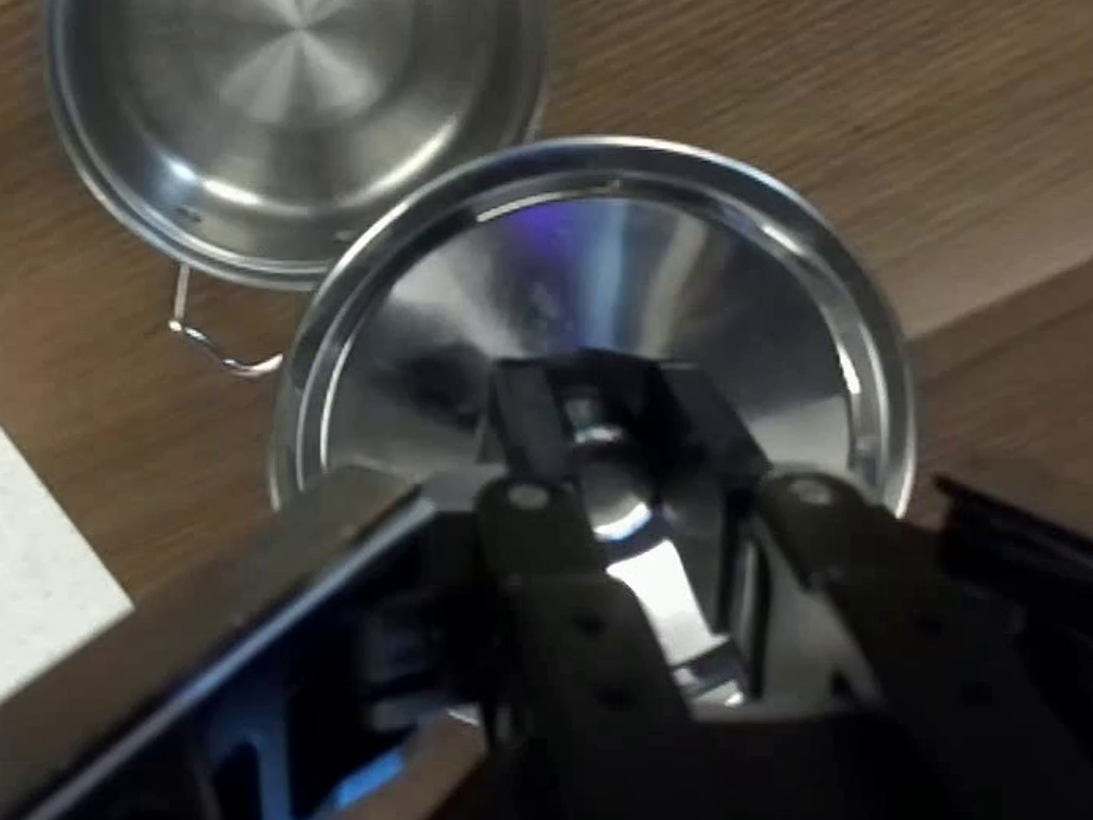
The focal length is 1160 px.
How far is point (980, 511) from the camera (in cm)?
12.0
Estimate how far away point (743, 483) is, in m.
0.130
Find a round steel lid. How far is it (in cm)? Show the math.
Location: (634, 246)
Edge pixels: (305, 320), (898, 326)
Size in pixels = √((898 - 305)² + (326 - 320)²) = 593 px
Physical size ≈ 9.3 cm
Distance from the camera = focal length × physical size / size in pixels = 1160 × 9.3 / 593 = 18.2 cm
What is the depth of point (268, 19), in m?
0.241
